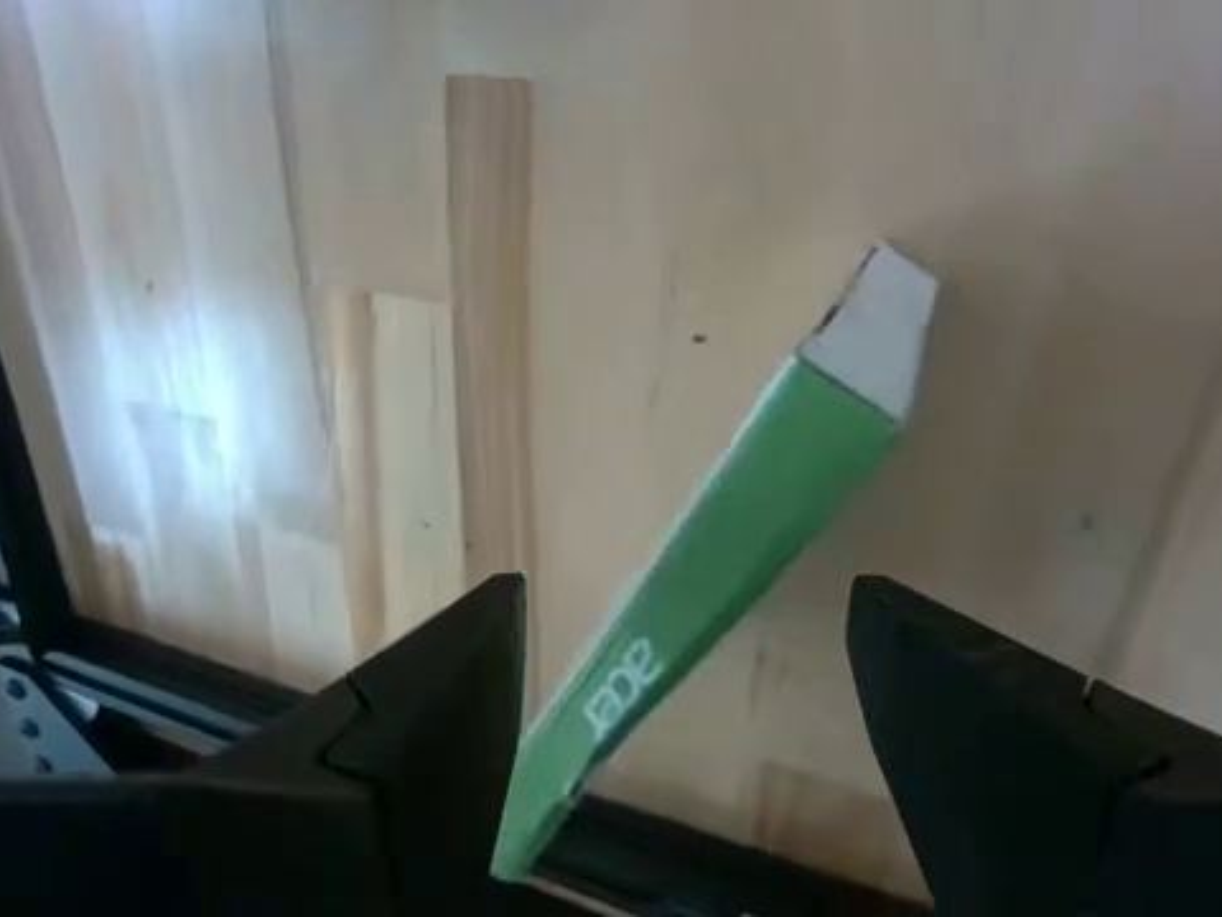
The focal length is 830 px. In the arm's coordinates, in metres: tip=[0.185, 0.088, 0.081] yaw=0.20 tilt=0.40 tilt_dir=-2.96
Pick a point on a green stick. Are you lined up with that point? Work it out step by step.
Green stick: at (711, 561)
Where the gripper would land: (697, 600)
Error right in the image: about 0.002 m
Error up in the image: about 0.007 m
Image right, in the arm's axes = (cos(yaw), sin(yaw)) = (cos(0.20), sin(0.20)) = (0.980, 0.199)
Image up, in the arm's axes = (-sin(yaw), cos(yaw)) = (-0.199, 0.980)
Move = error right * image right + error up * image up = 0.002 * (0.980, 0.199) + 0.007 * (-0.199, 0.980) = (0.001, 0.007) m
Goal = tip + move = (0.185, 0.088) + (0.001, 0.007) = (0.186, 0.095) m
Length of the move = sqrt(0.001^2 + 0.007^2) = 0.007 m
Lined up (within 0.02 m)? 0.007 < 0.02, so yes
